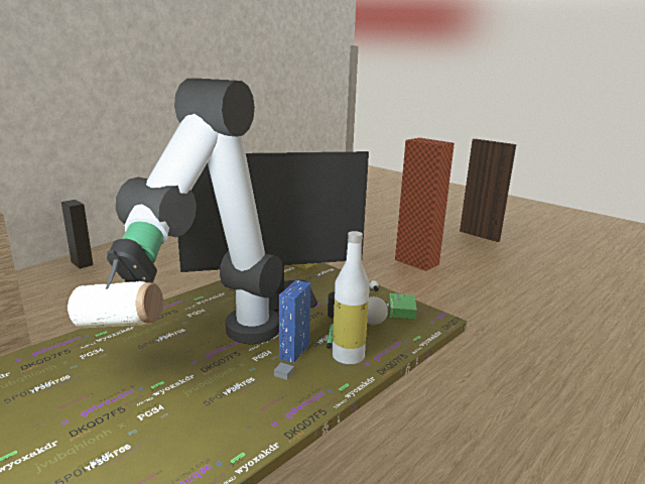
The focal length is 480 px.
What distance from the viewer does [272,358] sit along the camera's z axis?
3.640 feet

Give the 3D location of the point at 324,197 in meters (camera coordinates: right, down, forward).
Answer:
(0.004, -0.122, 1.314)

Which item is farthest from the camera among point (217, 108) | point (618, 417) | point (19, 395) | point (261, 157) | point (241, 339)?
point (618, 417)

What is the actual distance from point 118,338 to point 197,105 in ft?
2.024

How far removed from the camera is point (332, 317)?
1.287 metres

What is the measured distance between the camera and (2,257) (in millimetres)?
1963

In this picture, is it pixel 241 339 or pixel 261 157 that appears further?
pixel 261 157

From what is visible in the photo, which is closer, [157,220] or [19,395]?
[157,220]

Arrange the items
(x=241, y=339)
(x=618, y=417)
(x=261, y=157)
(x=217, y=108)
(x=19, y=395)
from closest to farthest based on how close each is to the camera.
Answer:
(x=217, y=108) < (x=19, y=395) < (x=241, y=339) < (x=261, y=157) < (x=618, y=417)

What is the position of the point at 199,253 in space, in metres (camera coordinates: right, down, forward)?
(-0.329, 0.031, 1.288)

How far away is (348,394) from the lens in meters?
0.997

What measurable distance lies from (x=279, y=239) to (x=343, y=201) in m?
0.204

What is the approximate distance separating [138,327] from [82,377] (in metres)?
0.213

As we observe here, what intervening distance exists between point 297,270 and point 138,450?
813 mm

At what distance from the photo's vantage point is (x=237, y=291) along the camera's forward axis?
3.797 feet

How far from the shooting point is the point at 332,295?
1.282m

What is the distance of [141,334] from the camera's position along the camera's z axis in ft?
3.900

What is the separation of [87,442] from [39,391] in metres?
0.205

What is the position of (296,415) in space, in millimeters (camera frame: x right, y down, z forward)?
(-50, 336, 934)

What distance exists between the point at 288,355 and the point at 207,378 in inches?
7.25

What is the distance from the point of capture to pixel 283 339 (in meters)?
1.084

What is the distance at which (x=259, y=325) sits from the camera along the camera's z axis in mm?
1178
